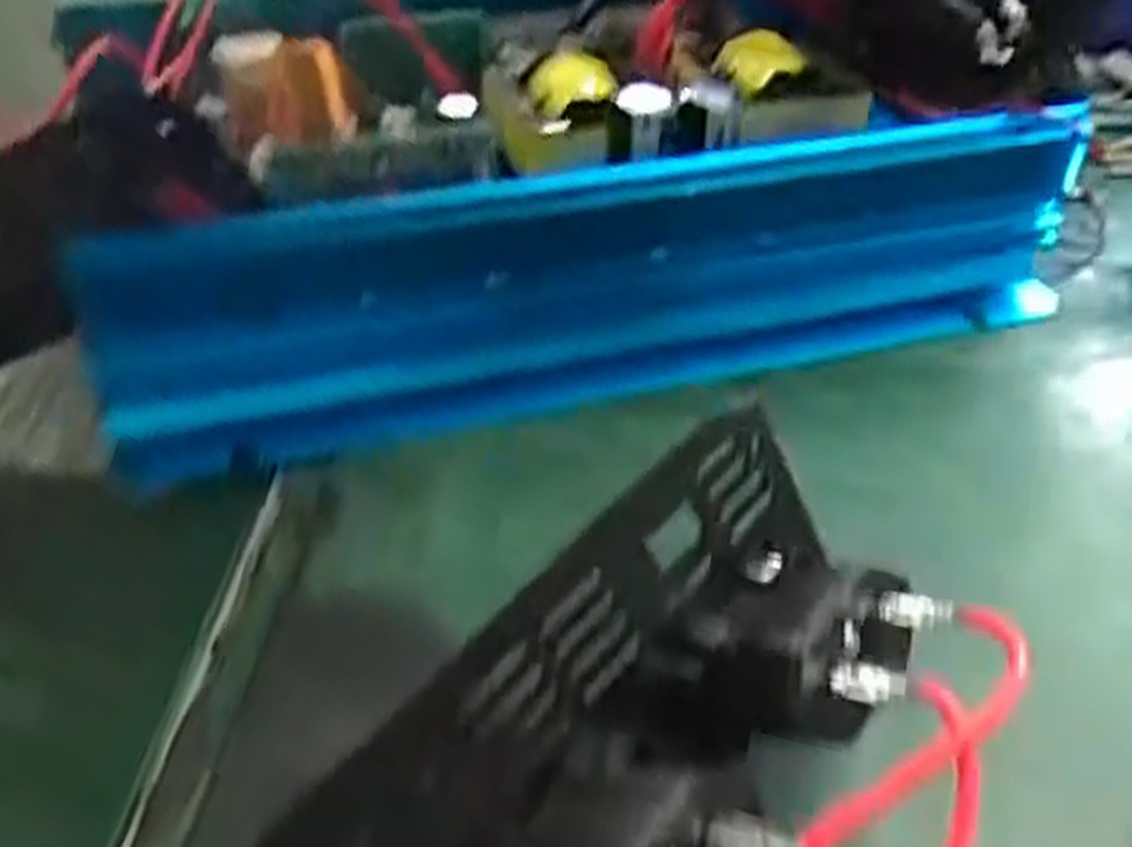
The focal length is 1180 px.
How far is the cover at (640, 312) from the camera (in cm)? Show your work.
Edges: (85, 343), (1063, 197)
Real size ≈ 24.7 cm
Size in the image = √((1063 - 85)² + (343 - 197)²) = 989 px
Distance = focal length × real size / size in the image = 1180 × 24.7 / 989 = 29.5 cm
